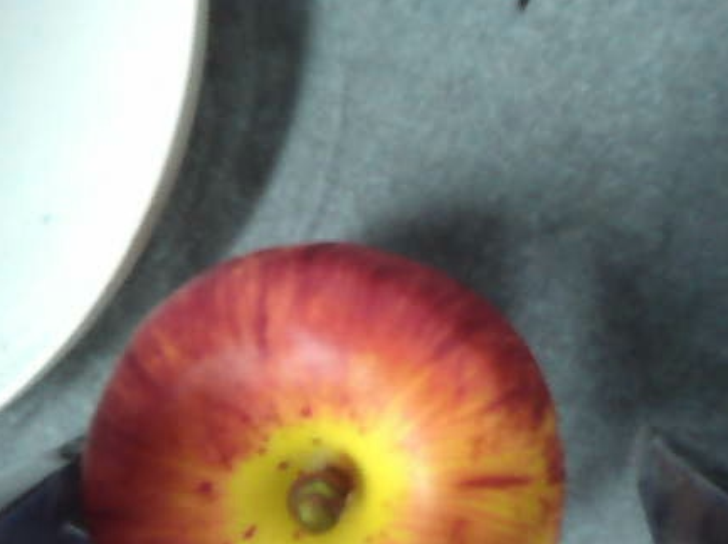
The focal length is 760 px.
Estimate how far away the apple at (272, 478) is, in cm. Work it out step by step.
True size: about 6.4 cm
Endpoints: (84, 497), (561, 451)
Apparent size = sqrt((561 - 84)^2 + (497 - 451)^2) = 479 px
Distance = focal length * true size / apparent size = 760 * 6.4 / 479 = 10.2 cm
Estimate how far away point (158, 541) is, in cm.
9.8
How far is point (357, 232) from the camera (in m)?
0.162
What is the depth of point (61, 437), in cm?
17.7
